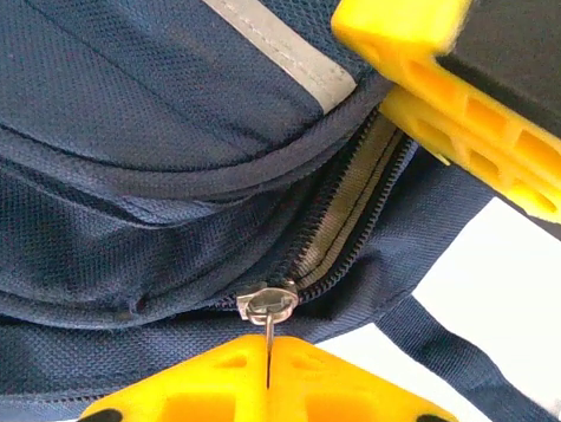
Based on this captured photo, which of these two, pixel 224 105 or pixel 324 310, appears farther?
pixel 324 310

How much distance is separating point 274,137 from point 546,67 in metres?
0.048

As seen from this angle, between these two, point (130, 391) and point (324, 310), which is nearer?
point (130, 391)

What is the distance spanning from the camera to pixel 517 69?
0.067 m

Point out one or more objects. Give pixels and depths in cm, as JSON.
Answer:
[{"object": "dark strap", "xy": [465, 368], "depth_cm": 22.2}]

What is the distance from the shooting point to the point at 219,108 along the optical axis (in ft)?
0.298

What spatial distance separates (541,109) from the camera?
0.065m

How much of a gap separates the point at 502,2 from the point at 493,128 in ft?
0.066

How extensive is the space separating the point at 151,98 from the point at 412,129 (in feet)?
0.201

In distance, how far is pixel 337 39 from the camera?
91mm

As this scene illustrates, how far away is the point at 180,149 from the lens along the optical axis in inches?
3.59

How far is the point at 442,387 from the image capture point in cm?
22.3

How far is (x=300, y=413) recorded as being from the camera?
0.065 m

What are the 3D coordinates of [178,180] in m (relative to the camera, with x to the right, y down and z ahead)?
(-0.020, -0.006, 0.091)

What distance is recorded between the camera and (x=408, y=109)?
0.104m

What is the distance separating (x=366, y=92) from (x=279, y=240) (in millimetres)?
41

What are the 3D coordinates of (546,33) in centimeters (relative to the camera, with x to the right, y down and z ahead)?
(3.8, -2.5, 6.7)

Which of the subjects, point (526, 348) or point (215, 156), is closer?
point (215, 156)
